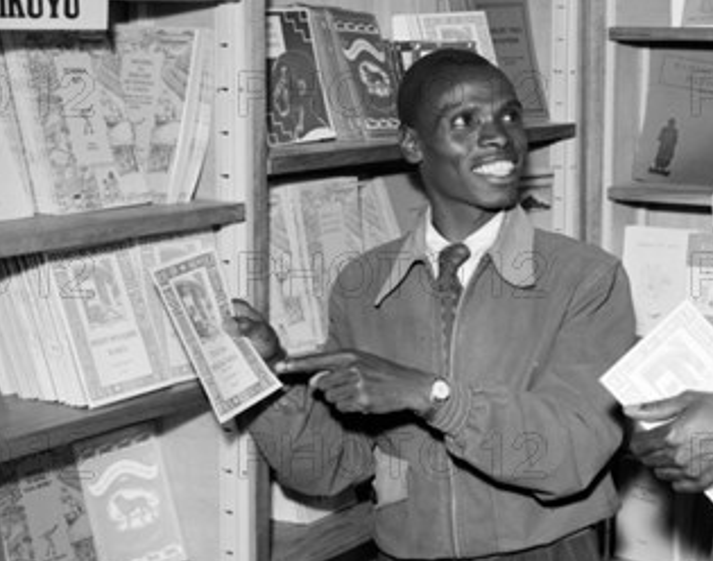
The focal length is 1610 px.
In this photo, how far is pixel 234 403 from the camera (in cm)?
260

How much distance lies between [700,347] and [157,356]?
3.27 ft

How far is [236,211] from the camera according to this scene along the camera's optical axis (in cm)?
276

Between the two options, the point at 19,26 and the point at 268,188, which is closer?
the point at 19,26

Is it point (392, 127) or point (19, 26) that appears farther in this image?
point (392, 127)

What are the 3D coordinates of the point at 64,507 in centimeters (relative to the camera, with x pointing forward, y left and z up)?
(278, 49, -39)

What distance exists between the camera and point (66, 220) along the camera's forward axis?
2580mm

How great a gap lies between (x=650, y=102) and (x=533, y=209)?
1.24 ft

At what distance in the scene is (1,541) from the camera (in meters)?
2.69

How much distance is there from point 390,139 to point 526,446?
92 cm

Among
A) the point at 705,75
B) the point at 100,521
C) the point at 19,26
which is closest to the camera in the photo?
the point at 19,26

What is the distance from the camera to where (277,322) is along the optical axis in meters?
3.06

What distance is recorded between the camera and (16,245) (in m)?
2.41

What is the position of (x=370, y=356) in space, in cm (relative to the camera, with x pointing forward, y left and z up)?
(250, -2, -12)

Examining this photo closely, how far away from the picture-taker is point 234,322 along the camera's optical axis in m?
2.66

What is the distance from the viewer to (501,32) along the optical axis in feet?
11.7

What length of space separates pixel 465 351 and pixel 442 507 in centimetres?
25

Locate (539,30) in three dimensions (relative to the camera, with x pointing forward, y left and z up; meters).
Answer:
(3.68, -0.42, 0.58)

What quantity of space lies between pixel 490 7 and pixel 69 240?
140 cm

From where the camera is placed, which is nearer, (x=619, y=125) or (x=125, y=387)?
(x=125, y=387)

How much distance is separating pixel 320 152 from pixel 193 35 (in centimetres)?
35

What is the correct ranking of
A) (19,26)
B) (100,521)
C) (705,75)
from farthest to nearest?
(705,75), (100,521), (19,26)

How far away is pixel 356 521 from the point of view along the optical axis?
3.12m
